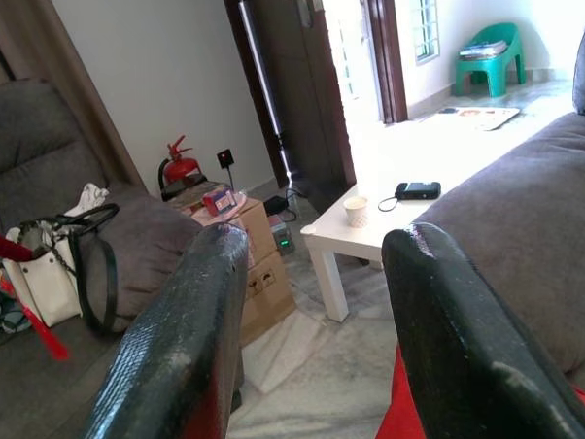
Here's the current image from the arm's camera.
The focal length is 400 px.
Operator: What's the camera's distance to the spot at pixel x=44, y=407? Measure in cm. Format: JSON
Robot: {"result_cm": 72.0}
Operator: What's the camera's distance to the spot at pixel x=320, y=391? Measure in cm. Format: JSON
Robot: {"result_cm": 103.5}
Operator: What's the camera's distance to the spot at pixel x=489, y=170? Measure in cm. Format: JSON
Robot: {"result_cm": 71.4}
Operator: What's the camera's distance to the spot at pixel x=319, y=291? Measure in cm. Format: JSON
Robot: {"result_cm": 136.7}
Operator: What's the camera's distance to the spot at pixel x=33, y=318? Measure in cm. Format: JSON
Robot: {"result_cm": 66.5}
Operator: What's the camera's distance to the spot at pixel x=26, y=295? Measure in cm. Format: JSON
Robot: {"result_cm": 81.0}
